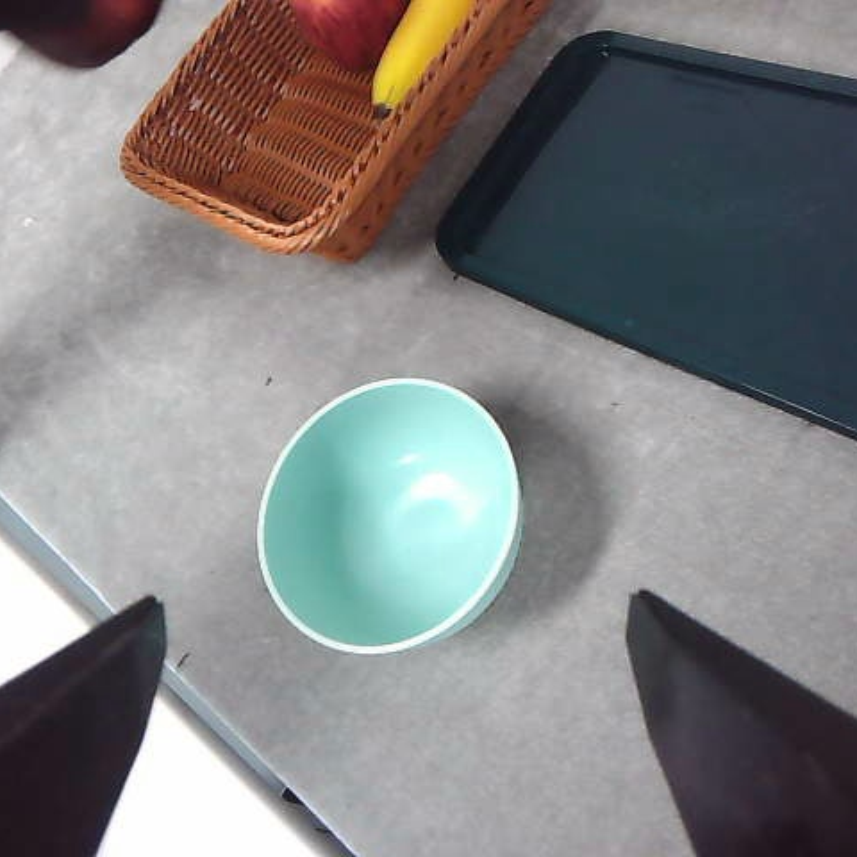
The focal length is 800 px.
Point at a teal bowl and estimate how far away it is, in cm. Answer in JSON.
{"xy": [391, 499], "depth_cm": 38.0}
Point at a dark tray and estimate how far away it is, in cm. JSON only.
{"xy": [741, 218], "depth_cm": 37.7}
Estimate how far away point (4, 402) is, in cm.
54.6
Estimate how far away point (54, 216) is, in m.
0.61
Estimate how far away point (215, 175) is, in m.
0.53
